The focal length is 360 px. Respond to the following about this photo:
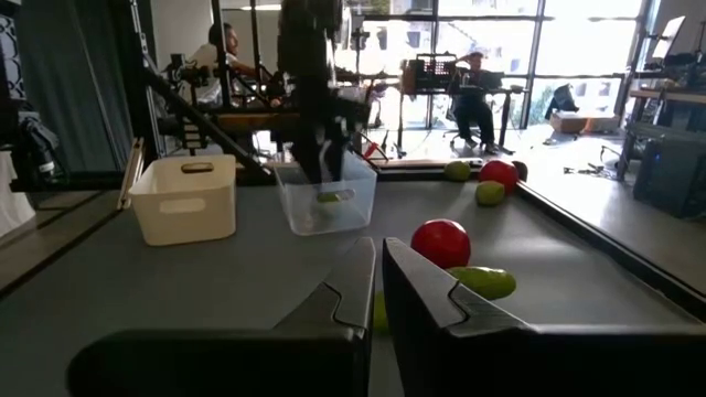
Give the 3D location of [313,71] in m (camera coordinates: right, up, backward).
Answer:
(-0.046, 0.150, -0.420)

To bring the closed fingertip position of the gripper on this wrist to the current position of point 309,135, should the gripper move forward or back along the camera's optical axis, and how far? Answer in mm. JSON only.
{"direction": "forward", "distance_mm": 344}

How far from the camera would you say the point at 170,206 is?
0.484 metres

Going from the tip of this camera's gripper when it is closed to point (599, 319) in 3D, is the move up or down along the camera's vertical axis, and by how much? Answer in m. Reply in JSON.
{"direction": "down", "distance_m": 0.104}

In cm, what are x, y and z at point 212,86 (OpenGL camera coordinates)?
(-86.3, 68.8, -218.8)

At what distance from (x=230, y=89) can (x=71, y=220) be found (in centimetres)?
169.0

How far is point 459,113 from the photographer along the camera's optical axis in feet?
13.017

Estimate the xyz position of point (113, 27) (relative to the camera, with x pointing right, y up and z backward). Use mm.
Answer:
(-435, 311, -643)

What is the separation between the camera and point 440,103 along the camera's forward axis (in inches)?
158.05

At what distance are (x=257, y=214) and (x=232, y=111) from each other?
164.9 centimetres

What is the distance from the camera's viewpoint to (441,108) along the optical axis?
403.8 centimetres

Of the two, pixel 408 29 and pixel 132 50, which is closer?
pixel 132 50

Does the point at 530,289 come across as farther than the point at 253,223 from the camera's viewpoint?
No

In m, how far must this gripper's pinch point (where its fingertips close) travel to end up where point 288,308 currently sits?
0.293

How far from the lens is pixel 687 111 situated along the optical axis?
10.518ft

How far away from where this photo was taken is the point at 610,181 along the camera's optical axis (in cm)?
365.7

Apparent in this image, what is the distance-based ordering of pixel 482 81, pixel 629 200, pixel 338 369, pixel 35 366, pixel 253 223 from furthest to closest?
pixel 482 81 > pixel 629 200 > pixel 253 223 > pixel 35 366 > pixel 338 369

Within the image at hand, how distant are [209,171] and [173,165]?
0.063m

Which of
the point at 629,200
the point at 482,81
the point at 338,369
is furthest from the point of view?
the point at 482,81

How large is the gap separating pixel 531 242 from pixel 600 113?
183.97 inches

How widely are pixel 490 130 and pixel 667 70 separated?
1.564 m

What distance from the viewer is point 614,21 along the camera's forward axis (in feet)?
12.735

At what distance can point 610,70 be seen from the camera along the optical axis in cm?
404.5

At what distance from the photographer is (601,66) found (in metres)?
4.048

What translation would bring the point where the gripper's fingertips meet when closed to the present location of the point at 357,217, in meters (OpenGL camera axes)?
(-0.003, -0.011, -0.439)

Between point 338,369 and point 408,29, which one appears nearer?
point 338,369

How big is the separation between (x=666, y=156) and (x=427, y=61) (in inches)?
90.73
